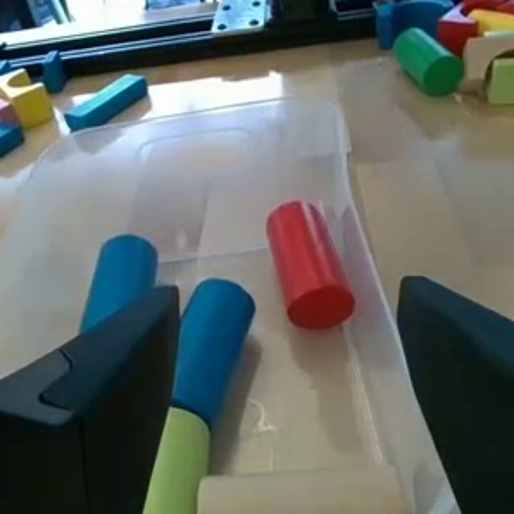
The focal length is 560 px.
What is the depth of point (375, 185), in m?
0.33
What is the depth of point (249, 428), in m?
0.22
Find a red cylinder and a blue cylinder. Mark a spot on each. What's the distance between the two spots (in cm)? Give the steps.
Red cylinder: at (319, 299), depth ≈ 23.6 cm
Blue cylinder: at (216, 323), depth ≈ 22.6 cm
Offset across the image ≈ 4.4 cm
Depth offset = 23.6 − 22.6 = 1.0 cm
Distance = √(offset across the image² + depth offset²) = √(4.4² + 1.0²) = 4.5 cm
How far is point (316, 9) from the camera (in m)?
0.51
